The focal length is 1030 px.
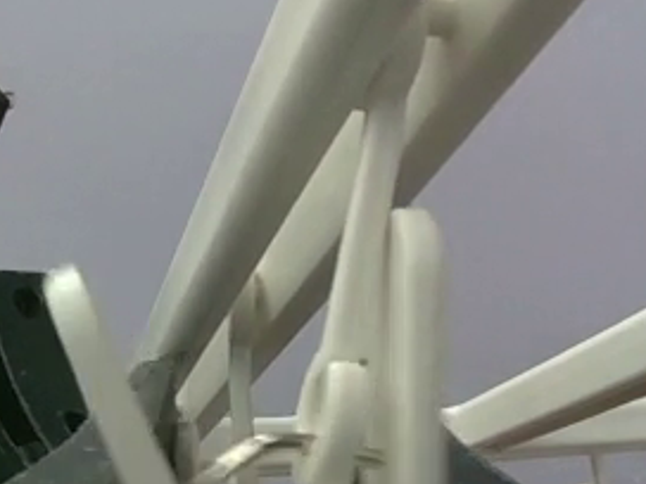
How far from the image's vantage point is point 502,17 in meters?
0.08

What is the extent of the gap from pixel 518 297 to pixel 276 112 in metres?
0.59

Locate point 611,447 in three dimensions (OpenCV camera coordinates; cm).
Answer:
(7.9, 5.7, 28.5)

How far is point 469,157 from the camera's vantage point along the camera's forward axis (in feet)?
2.20

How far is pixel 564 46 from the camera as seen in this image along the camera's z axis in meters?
0.67

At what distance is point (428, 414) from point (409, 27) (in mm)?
32

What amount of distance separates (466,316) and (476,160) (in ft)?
0.33

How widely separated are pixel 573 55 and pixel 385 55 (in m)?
0.61

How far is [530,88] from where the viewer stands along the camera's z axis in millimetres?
669

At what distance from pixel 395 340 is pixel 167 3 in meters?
0.63

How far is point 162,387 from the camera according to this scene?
0.12 meters

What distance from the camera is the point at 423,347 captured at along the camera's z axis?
8.6 cm

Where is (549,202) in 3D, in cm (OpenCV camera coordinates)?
(14.5, -2.5, 66.6)

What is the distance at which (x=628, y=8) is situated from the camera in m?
0.67

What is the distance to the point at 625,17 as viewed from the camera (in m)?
0.67

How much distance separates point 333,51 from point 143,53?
631mm

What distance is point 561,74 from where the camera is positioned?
66.8 centimetres

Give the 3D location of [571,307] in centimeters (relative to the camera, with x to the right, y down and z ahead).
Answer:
(15.8, 4.2, 66.4)
